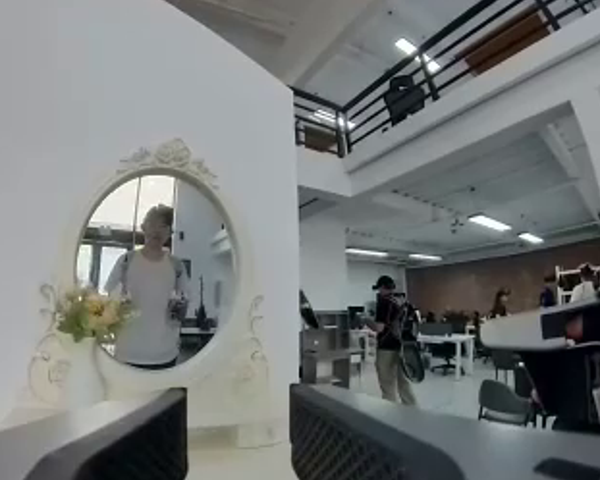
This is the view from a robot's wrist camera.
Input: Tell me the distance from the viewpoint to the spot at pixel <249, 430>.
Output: Along the camera's viewing axis, the spot at pixel <249, 430> is 0.647 m out.
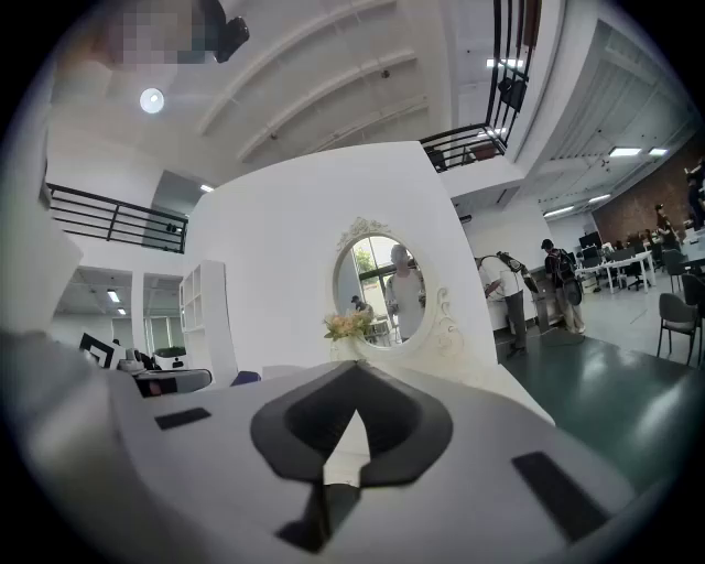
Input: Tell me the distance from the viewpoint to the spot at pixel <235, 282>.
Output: Along the camera's viewing axis, the spot at pixel <235, 282> is 1.343 m out.
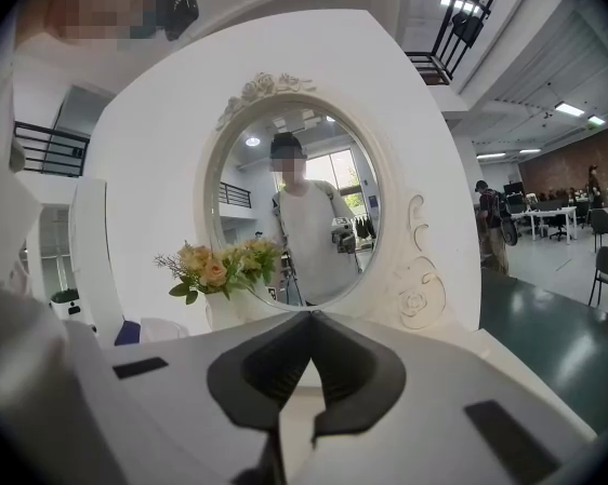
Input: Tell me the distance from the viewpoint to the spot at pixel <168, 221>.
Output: Along the camera's viewing axis, the spot at pixel <168, 221> is 0.472 m out.
